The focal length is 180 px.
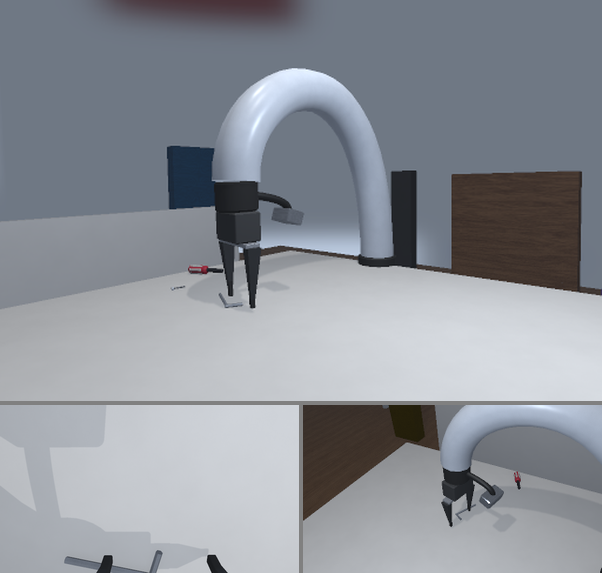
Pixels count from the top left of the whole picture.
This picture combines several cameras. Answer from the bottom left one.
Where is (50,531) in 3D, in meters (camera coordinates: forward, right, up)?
(0.140, -0.077, -0.033)

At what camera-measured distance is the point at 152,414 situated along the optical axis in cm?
11.5

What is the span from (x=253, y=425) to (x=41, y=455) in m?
0.143

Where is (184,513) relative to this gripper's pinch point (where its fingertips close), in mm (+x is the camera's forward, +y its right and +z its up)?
(-3, 18, 35)

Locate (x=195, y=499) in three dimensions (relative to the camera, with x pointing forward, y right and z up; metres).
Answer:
(0.133, 0.034, -0.008)

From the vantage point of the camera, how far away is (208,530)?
141mm

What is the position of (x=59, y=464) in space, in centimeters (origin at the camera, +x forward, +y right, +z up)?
(12.4, -6.2, 1.7)

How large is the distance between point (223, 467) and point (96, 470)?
3.47 inches

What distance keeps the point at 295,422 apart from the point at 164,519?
109 mm

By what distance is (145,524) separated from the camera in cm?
13.9

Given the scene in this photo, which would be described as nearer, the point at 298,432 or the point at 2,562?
the point at 298,432

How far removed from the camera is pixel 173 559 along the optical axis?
14.9 centimetres

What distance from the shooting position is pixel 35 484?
0.420ft

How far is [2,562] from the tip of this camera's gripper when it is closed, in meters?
0.129

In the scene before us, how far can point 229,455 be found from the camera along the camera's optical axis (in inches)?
4.87

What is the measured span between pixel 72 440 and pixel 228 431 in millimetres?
103

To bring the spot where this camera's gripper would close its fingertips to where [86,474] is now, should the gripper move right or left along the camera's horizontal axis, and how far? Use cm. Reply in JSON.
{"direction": "left", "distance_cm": 5.3}

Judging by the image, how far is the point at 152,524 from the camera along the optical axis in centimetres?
13.9

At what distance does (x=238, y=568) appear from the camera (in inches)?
5.99

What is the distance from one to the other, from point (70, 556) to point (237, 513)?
136 millimetres

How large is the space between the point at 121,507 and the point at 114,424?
5.8 centimetres

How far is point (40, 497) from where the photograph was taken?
13.1 cm

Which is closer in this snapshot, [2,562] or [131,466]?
[131,466]
